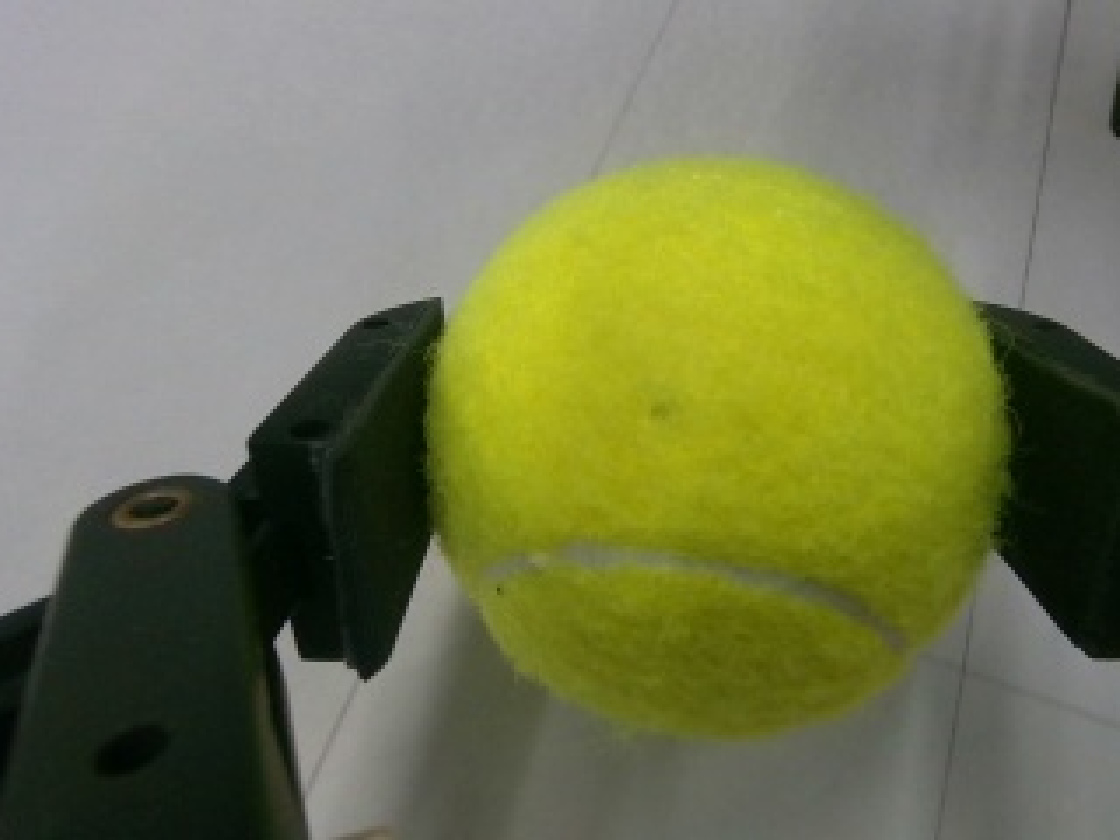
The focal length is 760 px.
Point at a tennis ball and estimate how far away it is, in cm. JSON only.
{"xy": [715, 428], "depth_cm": 5.8}
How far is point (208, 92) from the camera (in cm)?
15.8
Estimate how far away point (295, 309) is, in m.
0.14
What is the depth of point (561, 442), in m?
0.06
